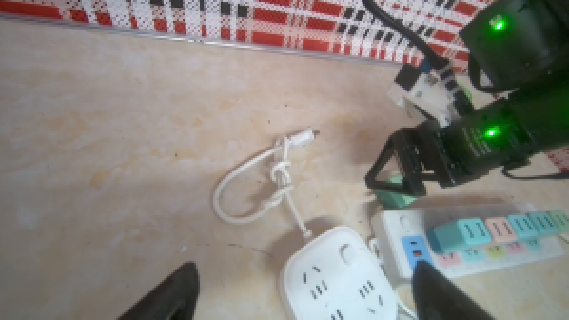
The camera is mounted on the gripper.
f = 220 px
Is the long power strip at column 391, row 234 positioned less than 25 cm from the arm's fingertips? yep
